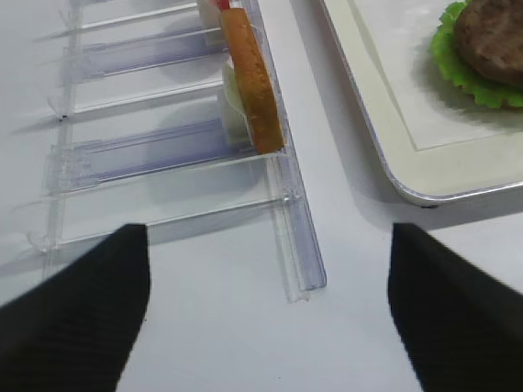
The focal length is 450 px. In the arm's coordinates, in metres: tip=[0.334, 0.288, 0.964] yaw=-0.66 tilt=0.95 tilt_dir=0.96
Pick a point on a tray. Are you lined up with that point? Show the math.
Tray: pixel (380, 146)
Going straight down, the gripper lands at: (291, 360)
Offset right in the picture: about 0.071 m
Offset up in the picture: about 0.137 m
Picture right, in the arm's axes = (cos(yaw), sin(yaw)) = (cos(-0.66), sin(-0.66)) = (0.790, -0.613)
Picture up, in the arm's axes = (-sin(yaw), cos(yaw)) = (0.613, 0.790)
Move = offset right * picture right + offset up * picture up = 0.071 * (0.790, -0.613) + 0.137 * (0.613, 0.790) = (0.140, 0.065) m
New position = tip + move = (0.334, 0.288) + (0.140, 0.065) = (0.474, 0.353) m
Distance to move = sqrt(0.140^2 + 0.065^2) = 0.154 m
Lined up (within 0.02 m)? 0.154 >= 0.02, so no
